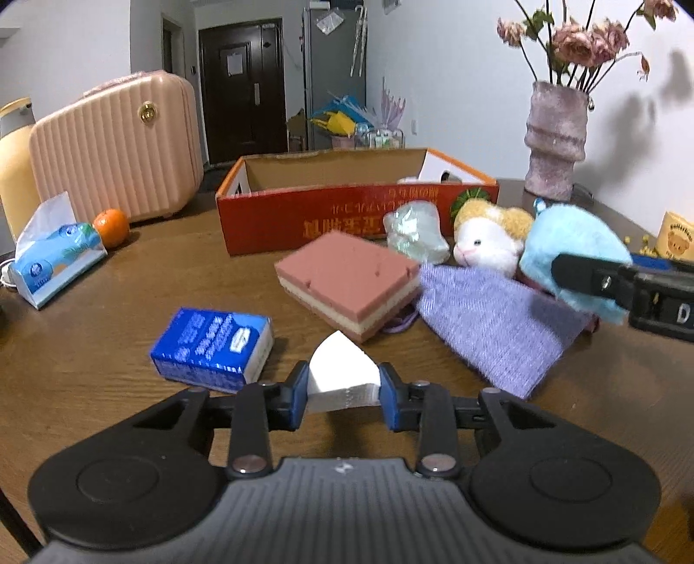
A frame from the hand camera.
distance camera to the open orange cardboard box at (347, 212) ... 34.0 centimetres
line length the open orange cardboard box at (347, 212) to the spot at pixel (330, 205) ... 2.1 centimetres
measured depth of the blue tissue pack at (213, 343) ... 19.7 centimetres
the pink layered sponge at (347, 281) depth estimate ... 23.7 centimetres
the yellow-white plush at (490, 238) vs the purple knitted pouch at (490, 320) closest ... The purple knitted pouch
farther object (the white wedge-shaped sponge at (341, 375) | the pink suitcase at (117, 147)) ... The pink suitcase
camera depth of the spot at pixel (305, 419) ... 18.0 centimetres
